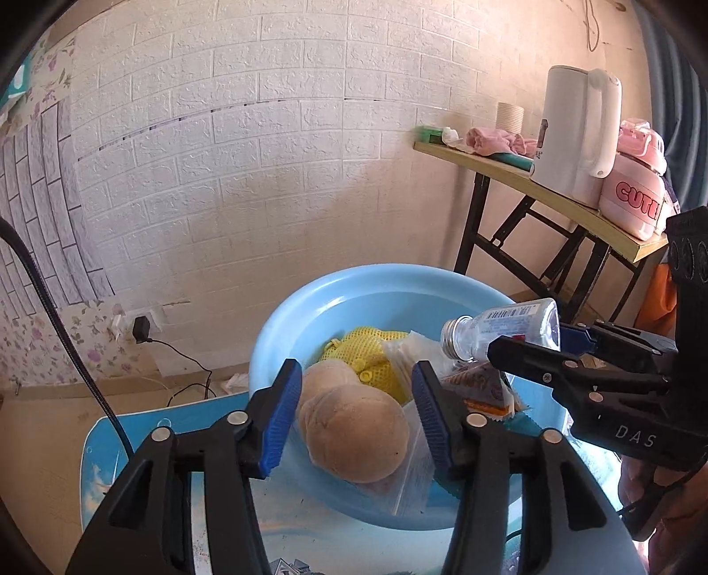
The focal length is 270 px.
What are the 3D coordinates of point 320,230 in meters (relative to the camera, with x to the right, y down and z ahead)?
(-0.093, -0.169, 0.689)

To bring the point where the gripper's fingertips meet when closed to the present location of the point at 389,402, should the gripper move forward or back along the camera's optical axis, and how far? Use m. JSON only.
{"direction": "back", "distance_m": 0.025}

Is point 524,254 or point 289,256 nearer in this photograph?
point 289,256

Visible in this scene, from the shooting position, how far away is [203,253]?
1.985 feet

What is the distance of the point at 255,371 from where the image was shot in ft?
0.569

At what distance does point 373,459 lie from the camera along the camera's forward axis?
3.62 inches

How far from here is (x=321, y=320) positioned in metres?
0.262

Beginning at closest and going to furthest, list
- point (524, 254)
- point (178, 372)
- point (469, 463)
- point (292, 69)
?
point (469, 463) → point (292, 69) → point (178, 372) → point (524, 254)

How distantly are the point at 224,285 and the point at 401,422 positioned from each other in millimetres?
691

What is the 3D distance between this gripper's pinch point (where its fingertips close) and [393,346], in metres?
0.075

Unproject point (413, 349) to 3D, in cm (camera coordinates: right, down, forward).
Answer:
(4.2, 4.0, 19.4)

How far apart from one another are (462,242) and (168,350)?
0.983 m

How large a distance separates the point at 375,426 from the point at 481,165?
0.507 meters

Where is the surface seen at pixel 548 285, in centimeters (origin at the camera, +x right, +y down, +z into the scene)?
(44.8, -2.4, 51.7)

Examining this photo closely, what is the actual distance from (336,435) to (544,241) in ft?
4.447

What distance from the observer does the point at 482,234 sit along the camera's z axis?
2.761 feet

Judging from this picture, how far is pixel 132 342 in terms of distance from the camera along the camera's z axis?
25.72 inches

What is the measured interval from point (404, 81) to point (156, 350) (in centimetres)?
106.5

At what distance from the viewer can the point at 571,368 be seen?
8.9cm

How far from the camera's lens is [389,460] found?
0.094 m

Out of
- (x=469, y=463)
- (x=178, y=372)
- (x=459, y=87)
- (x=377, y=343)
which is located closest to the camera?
(x=469, y=463)

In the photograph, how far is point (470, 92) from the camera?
1.840 feet

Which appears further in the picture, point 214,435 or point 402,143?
point 402,143

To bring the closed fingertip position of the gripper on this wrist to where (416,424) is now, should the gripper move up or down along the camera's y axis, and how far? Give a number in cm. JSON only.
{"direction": "down", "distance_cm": 2.7}

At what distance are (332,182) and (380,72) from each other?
1.019ft

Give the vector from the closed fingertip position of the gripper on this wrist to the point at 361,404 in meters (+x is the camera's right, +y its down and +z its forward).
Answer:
(0.002, 0.008, -0.031)

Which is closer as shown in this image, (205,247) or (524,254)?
(205,247)
